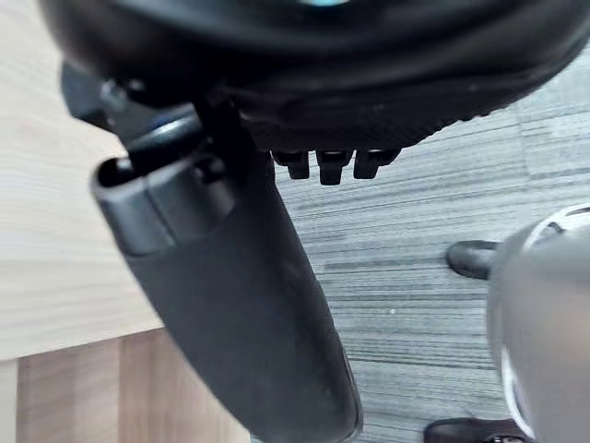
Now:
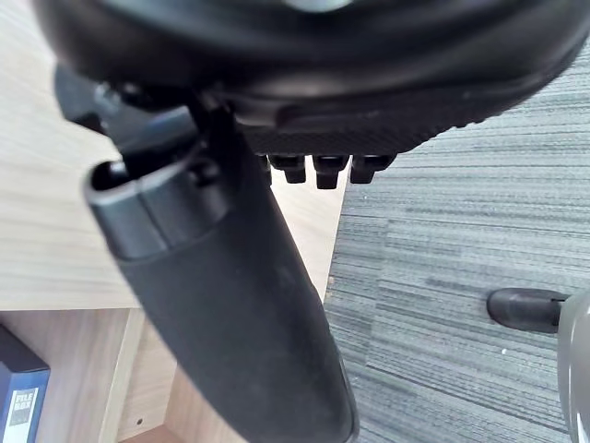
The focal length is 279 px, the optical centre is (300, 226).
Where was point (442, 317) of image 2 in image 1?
[343, 296]
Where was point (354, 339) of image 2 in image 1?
hidden
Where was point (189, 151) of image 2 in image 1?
on the gripper
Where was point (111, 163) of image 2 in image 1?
on the gripper
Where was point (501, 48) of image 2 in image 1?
on the gripper
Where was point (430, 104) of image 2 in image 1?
on the gripper
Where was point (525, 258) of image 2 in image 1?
[393, 228]
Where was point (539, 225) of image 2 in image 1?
[398, 198]
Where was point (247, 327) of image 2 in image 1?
on the gripper
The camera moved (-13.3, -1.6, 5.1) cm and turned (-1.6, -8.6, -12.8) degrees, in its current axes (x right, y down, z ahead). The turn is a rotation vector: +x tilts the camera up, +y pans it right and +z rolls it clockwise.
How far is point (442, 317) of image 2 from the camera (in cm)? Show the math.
In image 1: (343, 296)
Lens distortion: small
Corrected for the turn = (343, 296) rotated by (1.6, 8.6, 12.8) degrees = (370, 303)
Shift in x = 370 − 442 = -72 px
Pixels from centre = 370 − 300 = 70 px
Depth = (focal length × move right − pixels from centre × move ahead) ÷ shift = (279 × (-13.3) − 70 × 5.1) ÷ (-72) = (-3710.7 − 357) ÷ (-72) = -4067.7 ÷ (-72) = 56.5 cm
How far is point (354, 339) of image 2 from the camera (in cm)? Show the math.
In image 1: hidden, so can't triangulate
Estimated depth ≈ 65.5 cm
